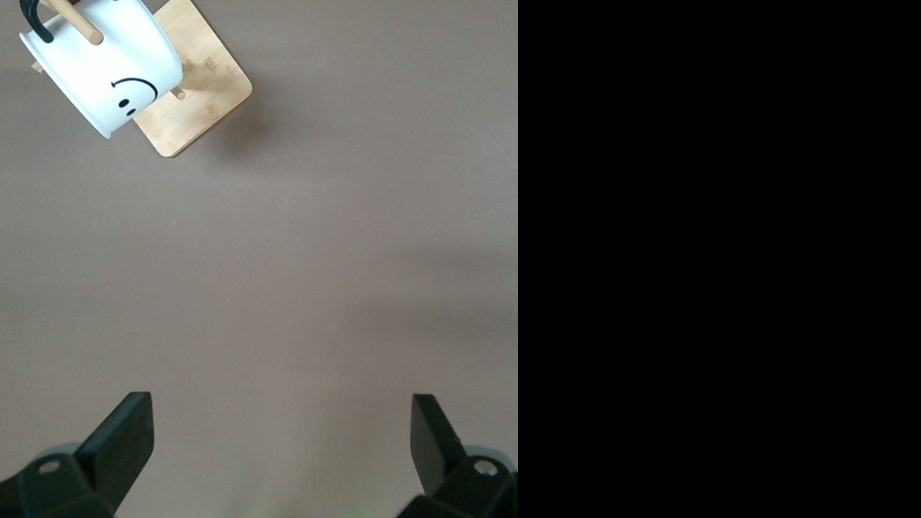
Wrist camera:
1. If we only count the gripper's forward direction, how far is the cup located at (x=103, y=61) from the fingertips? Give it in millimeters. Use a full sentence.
The cup located at (x=103, y=61) lies ahead of the gripper tips, along the gripper axis, by 171 millimeters.
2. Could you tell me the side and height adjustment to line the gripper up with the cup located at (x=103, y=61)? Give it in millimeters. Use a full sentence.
Aligning the claw with the cup located at (x=103, y=61) in the tool frame takes 141 millimeters to the left and 187 millimeters up.
